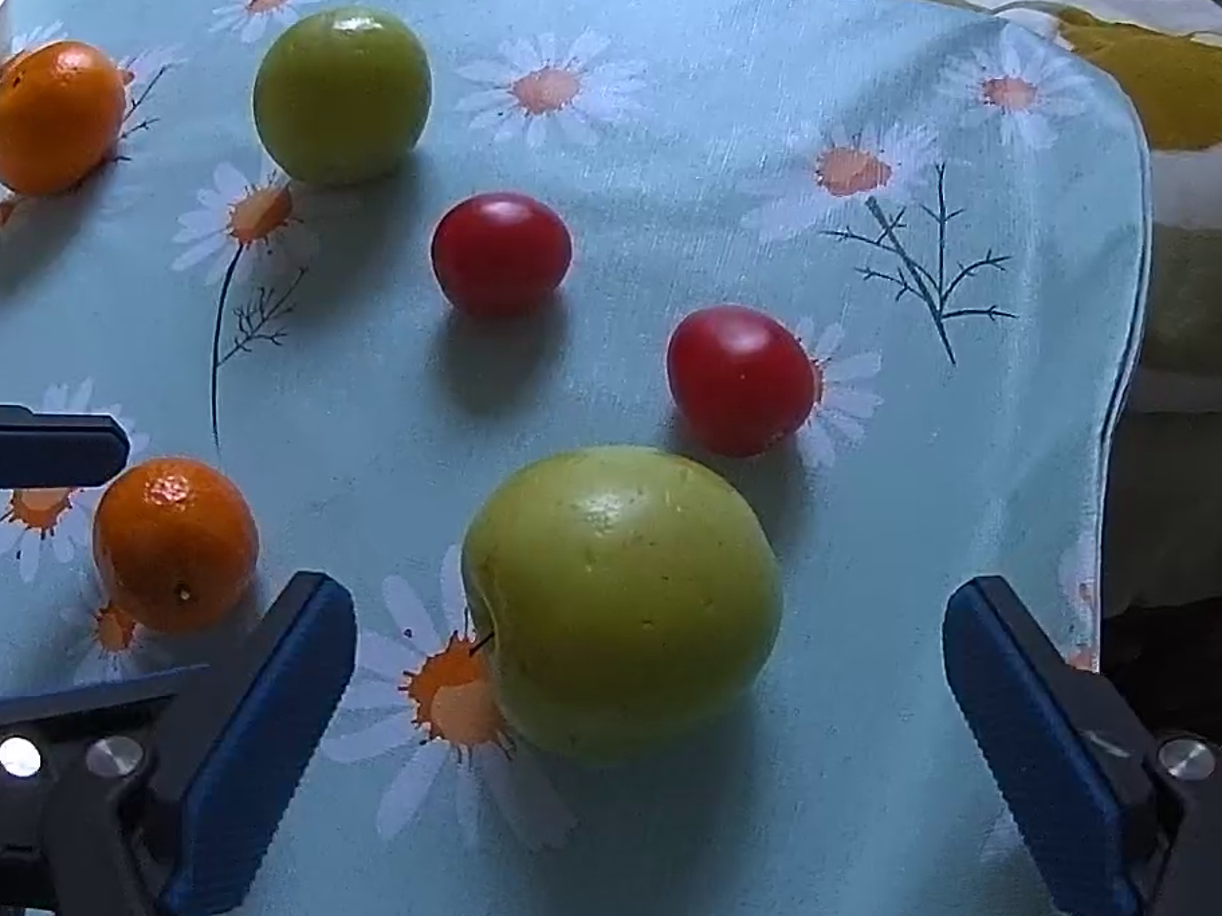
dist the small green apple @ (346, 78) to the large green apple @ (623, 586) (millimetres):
154
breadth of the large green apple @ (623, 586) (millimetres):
49
